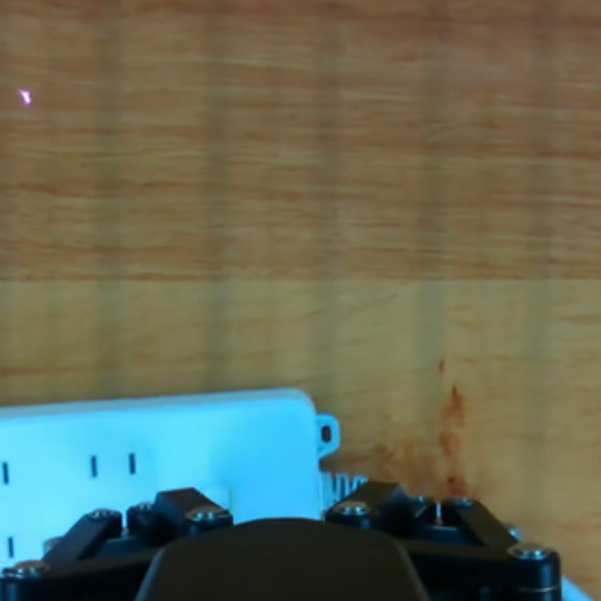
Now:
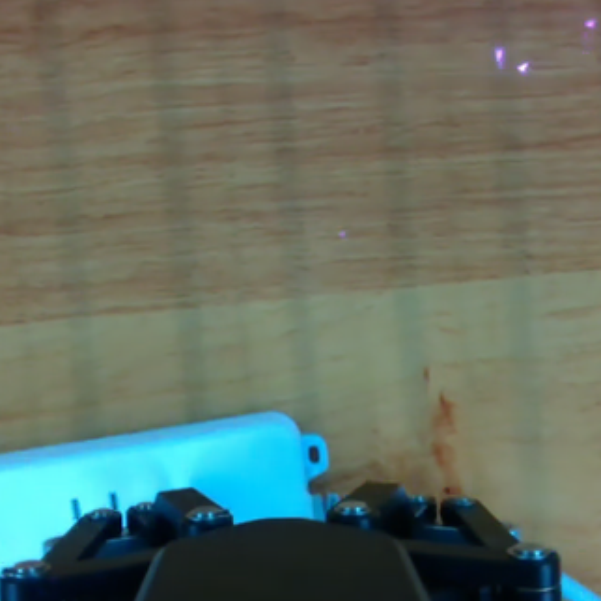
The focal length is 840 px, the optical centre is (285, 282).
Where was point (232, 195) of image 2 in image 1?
[270, 174]
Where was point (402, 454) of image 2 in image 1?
[410, 441]
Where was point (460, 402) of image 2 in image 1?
[471, 395]
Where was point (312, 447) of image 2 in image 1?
[325, 426]
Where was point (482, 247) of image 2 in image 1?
[507, 248]
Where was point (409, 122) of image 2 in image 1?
[449, 120]
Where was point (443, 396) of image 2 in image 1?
[455, 389]
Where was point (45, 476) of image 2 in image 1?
[68, 431]
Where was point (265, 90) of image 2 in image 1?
[313, 76]
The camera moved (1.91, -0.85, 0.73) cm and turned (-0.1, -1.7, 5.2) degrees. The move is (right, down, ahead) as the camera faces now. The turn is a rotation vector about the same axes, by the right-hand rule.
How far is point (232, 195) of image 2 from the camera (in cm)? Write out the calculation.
Match in image 1: (270, 174)
Lens distortion: small
Corrected for the turn = (270, 174) rotated by (0.1, 1.7, -5.2) degrees = (285, 173)
Parallax in x = 285 - 232 = 53 px
Pixels from centre = 285 - 285 = 0 px
Depth = (focal length × move right - pixels from centre × move ahead) / parallax = (840 × 1.91 - 0 × 0.73) / 53 = (1604.4 - 0) / 53 = 1604.4 / 53 = 30.3 cm
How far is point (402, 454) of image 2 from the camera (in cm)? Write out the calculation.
Match in image 1: (410, 441)
Lens distortion: small
Corrected for the turn = (410, 441) rotated by (0.1, 1.7, -5.2) degrees = (449, 427)
Parallax in x = 449 - 402 = 47 px
Pixels from centre = 449 - 285 = 164 px
Depth = (focal length × move right - pixels from centre × move ahead) / parallax = (840 × 1.91 - 164 × 0.73) / 47 = (1604.4 - 119.72) / 47 = 1484.68 / 47 = 31.6 cm
